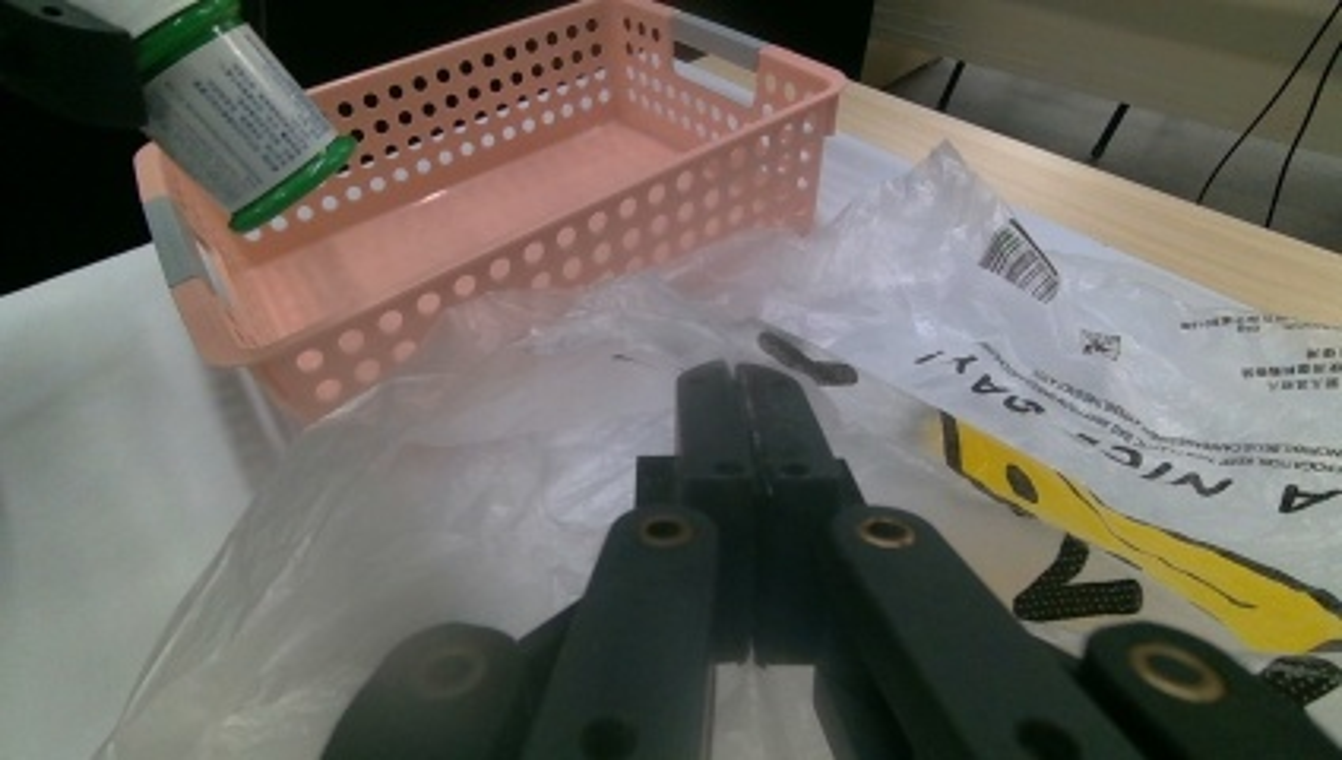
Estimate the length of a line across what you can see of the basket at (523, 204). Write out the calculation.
Physical size ≈ 29.6 cm
Edge pixels: (177, 298), (839, 74)
Apparent size = sqrt((839 - 177)^2 + (298 - 74)^2) = 699 px
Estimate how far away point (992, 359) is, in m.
0.289
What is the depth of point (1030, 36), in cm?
136.2
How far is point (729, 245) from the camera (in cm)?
31.4
